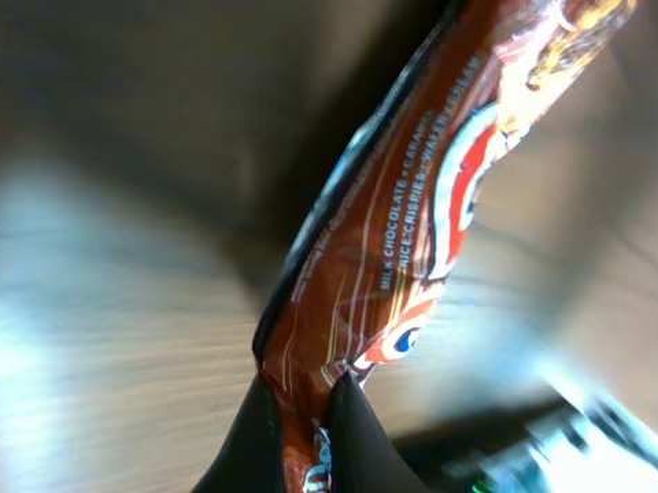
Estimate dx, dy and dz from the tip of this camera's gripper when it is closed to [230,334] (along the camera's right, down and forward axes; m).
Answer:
(-0.020, -0.010, 0.029)

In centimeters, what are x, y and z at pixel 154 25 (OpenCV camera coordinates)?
(-2.8, -3.5, 6.9)

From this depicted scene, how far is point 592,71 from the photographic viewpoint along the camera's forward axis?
0.140 m

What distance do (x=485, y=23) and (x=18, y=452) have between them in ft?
0.468

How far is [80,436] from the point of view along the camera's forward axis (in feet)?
0.381

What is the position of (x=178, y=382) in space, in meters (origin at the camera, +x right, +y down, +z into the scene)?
(-0.043, 0.039, 0.125)

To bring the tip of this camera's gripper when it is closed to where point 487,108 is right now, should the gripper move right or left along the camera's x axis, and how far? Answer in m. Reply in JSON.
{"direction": "right", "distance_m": 0.035}

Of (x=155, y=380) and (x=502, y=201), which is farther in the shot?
(x=502, y=201)

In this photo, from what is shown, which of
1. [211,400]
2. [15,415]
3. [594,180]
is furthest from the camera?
[594,180]

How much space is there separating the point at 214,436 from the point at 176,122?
11.5cm

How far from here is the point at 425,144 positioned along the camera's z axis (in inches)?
3.10

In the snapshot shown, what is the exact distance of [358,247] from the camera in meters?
0.081

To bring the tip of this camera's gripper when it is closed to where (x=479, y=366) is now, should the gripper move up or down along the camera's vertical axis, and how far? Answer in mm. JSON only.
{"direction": "down", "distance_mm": 31}

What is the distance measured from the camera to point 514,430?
36.3 centimetres

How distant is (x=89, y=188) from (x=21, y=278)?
0.076 feet

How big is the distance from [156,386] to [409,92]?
0.100 metres

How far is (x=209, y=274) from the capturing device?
0.106 metres

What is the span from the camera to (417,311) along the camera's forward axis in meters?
0.088

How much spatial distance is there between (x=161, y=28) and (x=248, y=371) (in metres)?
0.102

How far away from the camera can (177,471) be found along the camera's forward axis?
15.3 cm

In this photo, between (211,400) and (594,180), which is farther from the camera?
(594,180)

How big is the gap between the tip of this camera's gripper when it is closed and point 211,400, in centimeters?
5.4

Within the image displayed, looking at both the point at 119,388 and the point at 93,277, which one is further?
the point at 119,388

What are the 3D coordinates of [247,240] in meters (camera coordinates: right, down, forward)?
(-0.020, -0.002, 0.106)

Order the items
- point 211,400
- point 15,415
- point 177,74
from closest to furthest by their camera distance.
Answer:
point 177,74 < point 15,415 < point 211,400

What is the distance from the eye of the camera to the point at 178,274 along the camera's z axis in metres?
0.101
